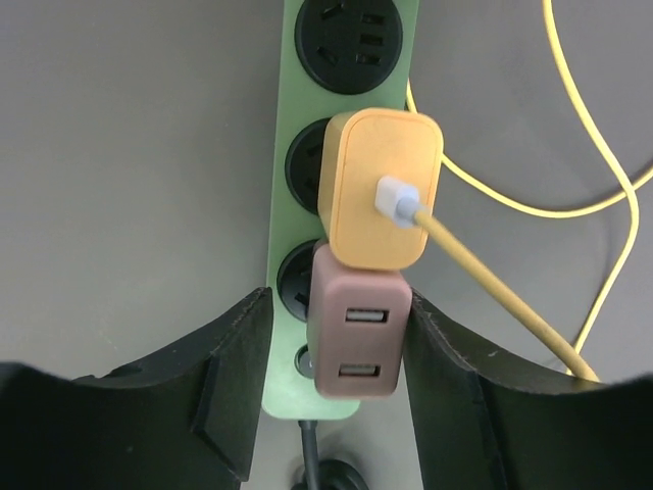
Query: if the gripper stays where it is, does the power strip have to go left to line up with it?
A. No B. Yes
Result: A
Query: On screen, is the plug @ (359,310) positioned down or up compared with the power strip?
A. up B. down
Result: A
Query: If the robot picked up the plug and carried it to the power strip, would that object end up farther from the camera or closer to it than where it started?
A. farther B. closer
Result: A
